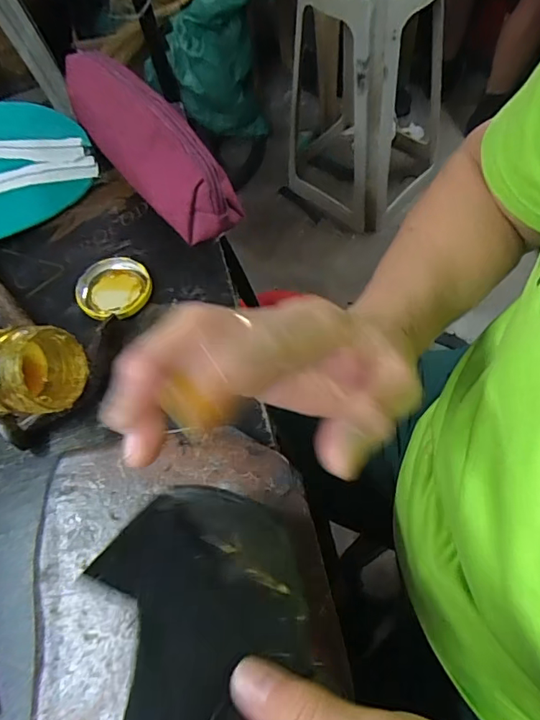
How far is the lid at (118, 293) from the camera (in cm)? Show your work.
Edges: (74, 289), (153, 289)
True span ≈ 6.5 cm
Span in pixels = 153 − 74 = 79 px
Focal length ≈ 490 px
Depth = focal length × true span / span in pixels = 490 × 6.5 / 79 = 40.3 cm
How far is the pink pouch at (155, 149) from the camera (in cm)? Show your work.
Edges: (72, 54), (226, 232)
True span ≈ 20.7 cm
Span in pixels = √((226 − 72)² + (232 − 54)²) = 235 px
Depth = focal length × true span / span in pixels = 490 × 20.7 / 235 = 43.2 cm
